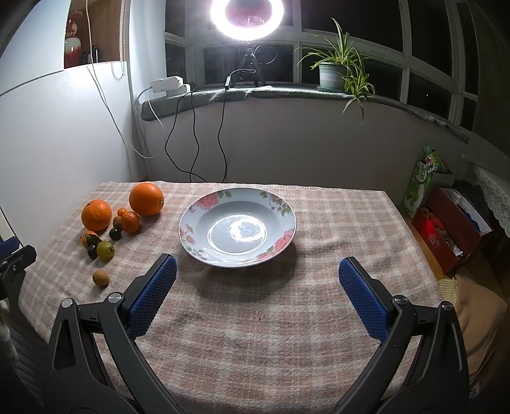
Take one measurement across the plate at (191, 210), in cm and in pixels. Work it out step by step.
Physical size ≈ 17.7 cm
Edges: (178, 234), (297, 221)
Size in pixels = √((297 − 178)² + (234 − 221)²) = 120 px
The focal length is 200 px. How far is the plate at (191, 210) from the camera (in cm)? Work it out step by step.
Distance = focal length × physical size ÷ size in pixels = 200 × 17.7 ÷ 120 = 29.5 cm
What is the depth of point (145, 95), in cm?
63.3
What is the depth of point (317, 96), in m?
0.557
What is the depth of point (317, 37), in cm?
92.2
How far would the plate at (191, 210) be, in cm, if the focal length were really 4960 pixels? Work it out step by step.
Distance = focal length × physical size ÷ size in pixels = 4960 × 17.7 ÷ 120 = 731.6 cm
